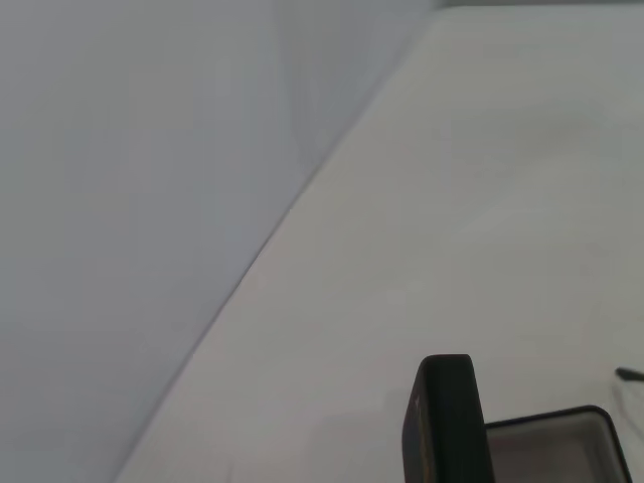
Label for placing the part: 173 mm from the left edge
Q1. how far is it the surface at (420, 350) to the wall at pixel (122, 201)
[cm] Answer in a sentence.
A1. The surface at (420, 350) and the wall at pixel (122, 201) are 20.5 cm apart.

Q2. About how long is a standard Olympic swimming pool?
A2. 50 metres

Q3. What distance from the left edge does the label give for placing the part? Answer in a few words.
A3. 173 mm

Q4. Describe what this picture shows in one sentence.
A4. A mostly empty pale surface meets a plain light-grey surface along a diagonal line, with a dark upright piece and part of a dark-rimmed grey object at the bottom right.

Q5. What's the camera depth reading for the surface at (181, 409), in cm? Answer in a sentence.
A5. Seen from the camera, the surface at (181, 409) lies at a depth of 40.0 cm.

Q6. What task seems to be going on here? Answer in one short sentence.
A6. No clear task can be made out, as the view is mostly bare surfaces.

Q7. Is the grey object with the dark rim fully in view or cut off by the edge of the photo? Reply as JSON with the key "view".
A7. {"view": "cut off"}

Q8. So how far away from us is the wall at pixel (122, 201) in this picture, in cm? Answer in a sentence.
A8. The depth at the wall at pixel (122, 201) is 32.8 cm.

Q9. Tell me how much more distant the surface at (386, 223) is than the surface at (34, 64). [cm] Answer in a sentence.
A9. Measured from the camera, the surface at (386, 223) sits behind the surface at (34, 64) by 22.7 cm.

